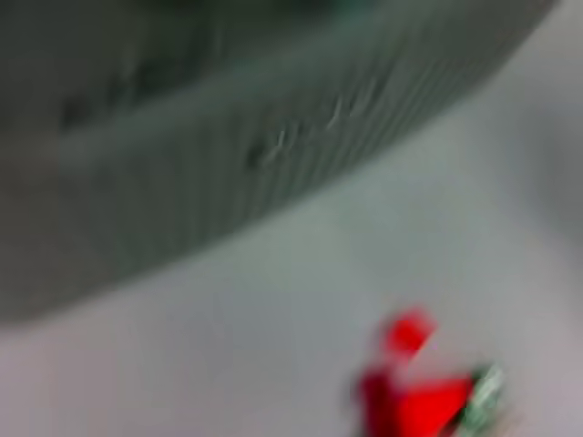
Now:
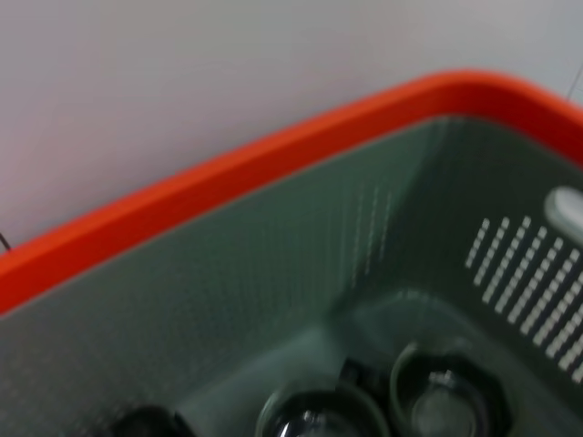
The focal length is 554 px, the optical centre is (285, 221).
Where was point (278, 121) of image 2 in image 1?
out of view
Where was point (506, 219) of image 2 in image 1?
out of view
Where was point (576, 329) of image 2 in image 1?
out of view
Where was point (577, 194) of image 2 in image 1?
out of view
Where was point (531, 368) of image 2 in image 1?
out of view
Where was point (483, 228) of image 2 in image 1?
out of view
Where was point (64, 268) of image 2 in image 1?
out of view
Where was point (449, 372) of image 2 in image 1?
out of view
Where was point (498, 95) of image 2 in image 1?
out of view
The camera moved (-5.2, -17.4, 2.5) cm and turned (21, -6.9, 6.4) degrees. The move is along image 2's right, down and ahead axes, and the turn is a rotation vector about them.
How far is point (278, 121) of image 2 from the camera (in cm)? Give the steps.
Match in image 1: out of view, so can't triangulate
Estimated depth ~ 29.8 cm
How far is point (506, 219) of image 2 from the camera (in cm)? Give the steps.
Match in image 1: out of view, so can't triangulate
Estimated depth ~ 32.1 cm
